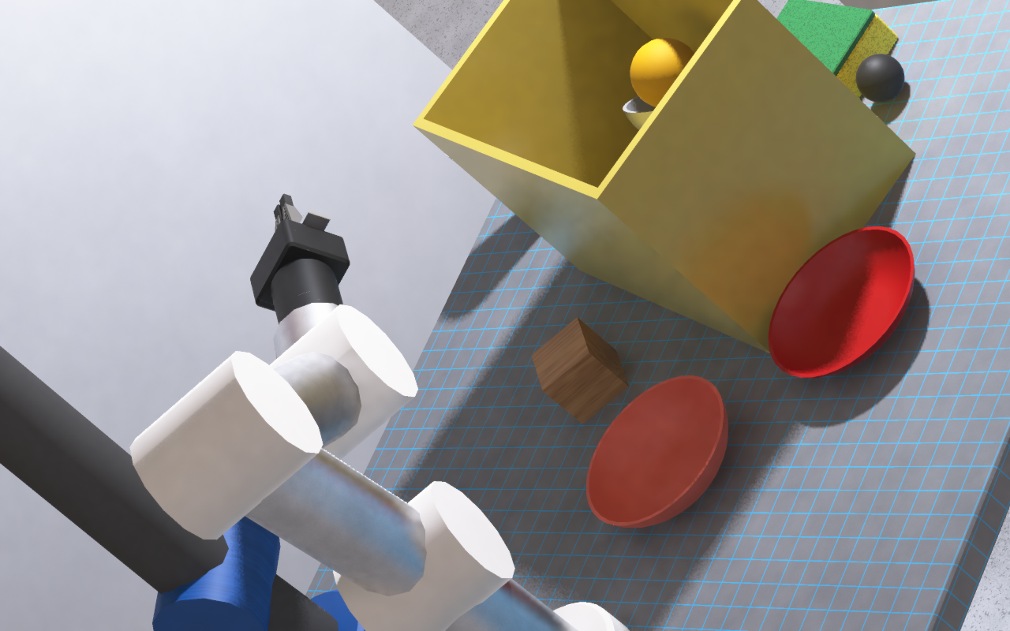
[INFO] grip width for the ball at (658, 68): 4 cm
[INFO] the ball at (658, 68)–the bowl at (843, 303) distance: 24 cm
